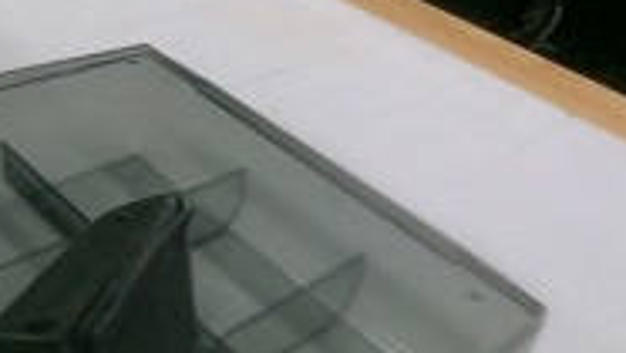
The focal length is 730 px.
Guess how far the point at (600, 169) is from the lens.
It's roughly 13.9 in from the lens.
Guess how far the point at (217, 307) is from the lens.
It's roughly 9.5 in from the lens.
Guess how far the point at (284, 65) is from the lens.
It's roughly 15.8 in from the lens.
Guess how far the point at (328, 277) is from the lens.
It's roughly 8.9 in from the lens.
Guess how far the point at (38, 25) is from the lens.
It's roughly 15.8 in from the lens.
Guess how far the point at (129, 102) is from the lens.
It's roughly 11.5 in from the lens.
